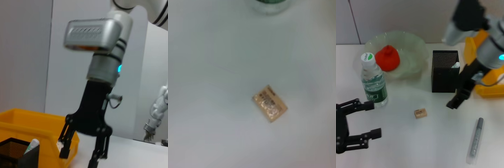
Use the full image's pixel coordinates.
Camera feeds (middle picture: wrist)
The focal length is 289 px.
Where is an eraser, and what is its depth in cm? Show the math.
Position in the image: (269, 103)
Edge pixels: (260, 91), (279, 116)
Size in the image = sqrt((279 - 260)^2 + (116 - 91)^2) = 31 px
Real size: about 3.1 cm
Depth = focal length * real size / size in the image = 289 * 3.1 / 31 = 28.9 cm
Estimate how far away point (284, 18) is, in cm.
34.3
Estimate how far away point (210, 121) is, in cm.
29.9
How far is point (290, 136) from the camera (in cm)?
29.4
